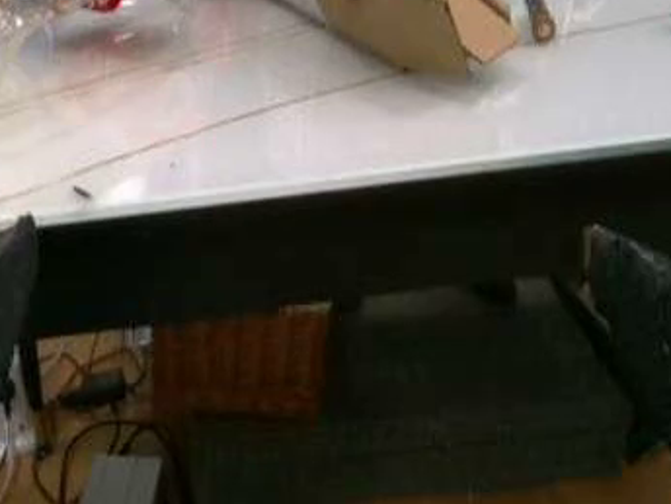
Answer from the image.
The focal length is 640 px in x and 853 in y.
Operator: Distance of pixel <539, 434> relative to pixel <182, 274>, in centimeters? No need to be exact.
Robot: 104 centimeters
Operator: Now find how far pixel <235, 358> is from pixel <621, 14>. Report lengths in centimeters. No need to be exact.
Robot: 82 centimeters
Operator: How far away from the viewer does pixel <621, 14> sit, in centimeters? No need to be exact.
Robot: 35 centimeters
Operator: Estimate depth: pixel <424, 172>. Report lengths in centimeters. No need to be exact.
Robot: 23 centimeters
